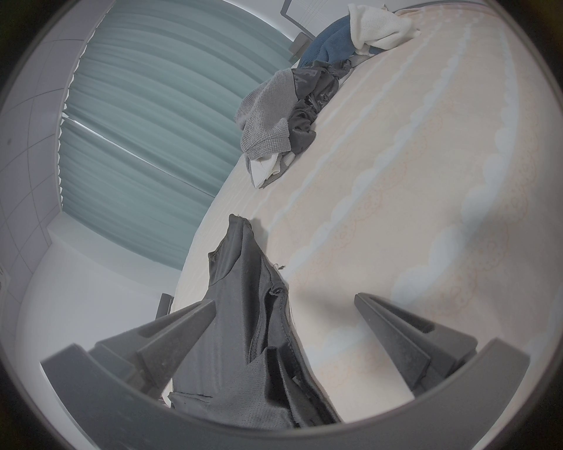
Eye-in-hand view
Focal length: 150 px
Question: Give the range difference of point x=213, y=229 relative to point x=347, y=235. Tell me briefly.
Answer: Depth-wise, point x=213, y=229 exceeds point x=347, y=235 by 490 mm.

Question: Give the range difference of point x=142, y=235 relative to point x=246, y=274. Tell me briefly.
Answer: Depth-wise, point x=142, y=235 exceeds point x=246, y=274 by 1580 mm.

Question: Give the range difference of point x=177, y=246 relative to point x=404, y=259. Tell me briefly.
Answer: Depth-wise, point x=177, y=246 exceeds point x=404, y=259 by 1934 mm.

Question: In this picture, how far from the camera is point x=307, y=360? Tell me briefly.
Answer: The depth of point x=307, y=360 is 85 mm.

